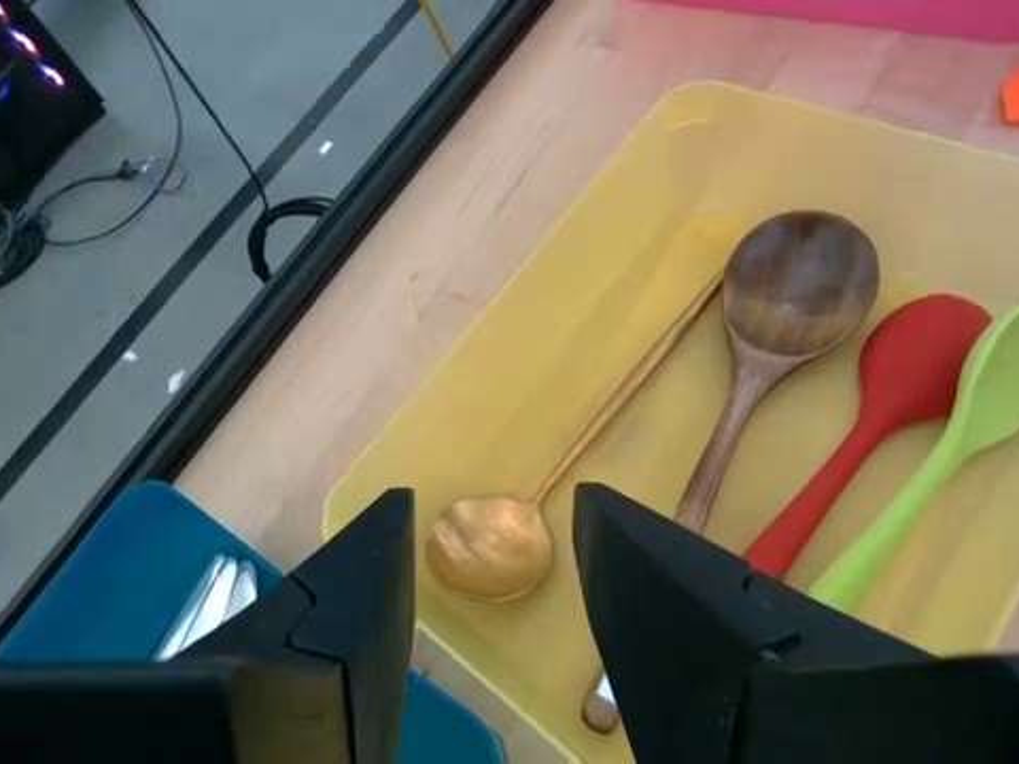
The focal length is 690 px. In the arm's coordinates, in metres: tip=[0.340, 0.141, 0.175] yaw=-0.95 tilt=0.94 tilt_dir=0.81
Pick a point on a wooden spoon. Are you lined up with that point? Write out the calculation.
Wooden spoon: at (491, 544)
Spot straight below the gripper: (572, 691)
Gap right in the image ≈ -0.024 m
Gap up in the image ≈ 0.051 m
Image right, in the arm's axes = (cos(yaw), sin(yaw)) = (cos(-0.95), sin(-0.95)) = (0.582, -0.813)
Image up, in the arm's axes = (-sin(yaw), cos(yaw)) = (0.813, 0.582)
Move = gap right × image right + gap up × image up = -0.024 × (0.582, -0.813) + 0.051 × (0.813, 0.582) = (0.027, 0.049) m
New position = tip + move = (0.340, 0.141) + (0.027, 0.049) = (0.367, 0.190) m
Length of the move = √(0.027² + 0.049²) = 0.056 m
Lined up (within 0.02 m)? 0.056 ≥ 0.02, so no
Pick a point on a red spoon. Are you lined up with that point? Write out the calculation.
Red spoon: at (920, 342)
Spot straight below the gripper: (572, 691)
Gap right in the image ≈ 0.147 m
Gap up in the image ≈ 0.113 m
Image right, in the arm's axes = (cos(yaw), sin(yaw)) = (cos(-0.95), sin(-0.95)) = (0.582, -0.813)
Image up, in the arm's axes = (-sin(yaw), cos(yaw)) = (0.813, 0.582)
Move = gap right × image right + gap up × image up = 0.147 × (0.582, -0.813) + 0.113 × (0.813, 0.582) = (0.177, -0.054) m
New position = tip + move = (0.340, 0.141) + (0.177, -0.054) = (0.517, 0.087) m
Length of the move = √(0.177² + (-0.054)²) = 0.185 m
Lined up (within 0.02 m)? 0.185 ≥ 0.02, so no
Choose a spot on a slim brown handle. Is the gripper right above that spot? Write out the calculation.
Slim brown handle: at (684, 319)
Spot straight below the gripper: (572, 691)
Gap right in the image ≈ 0.070 m
Gap up in the image ≈ 0.154 m
Image right, in the arm's axes = (cos(yaw), sin(yaw)) = (cos(-0.95), sin(-0.95)) = (0.582, -0.813)
Image up, in the arm's axes = (-sin(yaw), cos(yaw)) = (0.813, 0.582)
Move = gap right × image right + gap up × image up = 0.070 × (0.582, -0.813) + 0.154 × (0.813, 0.582) = (0.166, 0.033) m
New position = tip + move = (0.340, 0.141) + (0.166, 0.033) = (0.506, 0.174) m
Length of the move = √(0.166² + 0.033²) = 0.169 m
Lined up (within 0.02 m)? 0.169 ≥ 0.02, so no
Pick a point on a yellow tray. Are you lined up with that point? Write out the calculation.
Yellow tray: at (977, 219)
Spot straight below the gripper: (572, 691)
Gap right in the image ≈ 0.200 m
Gap up in the image ≈ 0.183 m
Image right, in the arm's axes = (cos(yaw), sin(yaw)) = (cos(-0.95), sin(-0.95)) = (0.582, -0.813)
Image up, in the arm's axes = (-sin(yaw), cos(yaw)) = (0.813, 0.582)
Move = gap right × image right + gap up × image up = 0.200 × (0.582, -0.813) + 0.183 × (0.813, 0.582) = (0.265, -0.056) m
New position = tip + move = (0.340, 0.141) + (0.265, -0.056) = (0.605, 0.085) m
Length of the move = √(0.265² + (-0.056)²) = 0.271 m
Lined up (within 0.02 m)? 0.271 ≥ 0.02, so no
